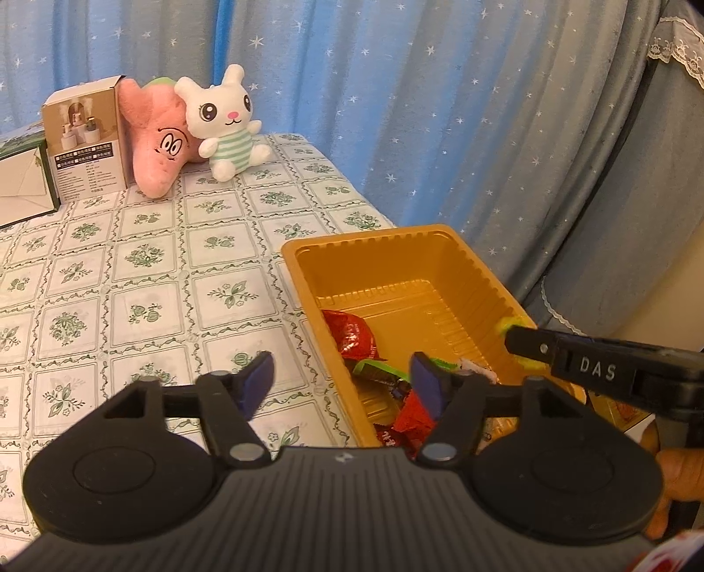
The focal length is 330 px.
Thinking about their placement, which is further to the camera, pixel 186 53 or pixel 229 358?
pixel 186 53

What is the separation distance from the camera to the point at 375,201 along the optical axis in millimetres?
938

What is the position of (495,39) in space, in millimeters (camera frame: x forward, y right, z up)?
(624, 399, 624)

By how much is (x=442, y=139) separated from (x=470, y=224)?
1.260 ft

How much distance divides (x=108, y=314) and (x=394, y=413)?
0.311 meters

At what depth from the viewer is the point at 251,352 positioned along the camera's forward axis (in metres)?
0.299

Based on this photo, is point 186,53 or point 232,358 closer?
point 232,358

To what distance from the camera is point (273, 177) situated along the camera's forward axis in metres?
0.536

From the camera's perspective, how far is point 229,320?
1.049ft

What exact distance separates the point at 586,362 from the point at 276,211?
428mm

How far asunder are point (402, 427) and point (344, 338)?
9.7 centimetres

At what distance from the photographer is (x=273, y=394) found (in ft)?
0.895

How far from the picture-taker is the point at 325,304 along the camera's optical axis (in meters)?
0.357

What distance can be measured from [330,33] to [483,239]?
84.3 cm

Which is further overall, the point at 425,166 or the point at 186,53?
the point at 425,166

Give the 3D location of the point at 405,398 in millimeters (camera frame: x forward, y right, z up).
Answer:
(257, 51, -100)

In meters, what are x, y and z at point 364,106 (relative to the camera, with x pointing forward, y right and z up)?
(0.743, 0.053, 0.428)

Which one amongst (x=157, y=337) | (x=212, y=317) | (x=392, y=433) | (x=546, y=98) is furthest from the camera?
(x=546, y=98)

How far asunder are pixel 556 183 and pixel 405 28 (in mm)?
675

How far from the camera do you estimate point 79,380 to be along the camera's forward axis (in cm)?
22.9

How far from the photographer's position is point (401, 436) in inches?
9.18

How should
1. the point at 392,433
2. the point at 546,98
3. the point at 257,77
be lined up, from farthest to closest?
the point at 546,98 → the point at 257,77 → the point at 392,433

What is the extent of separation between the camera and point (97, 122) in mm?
354
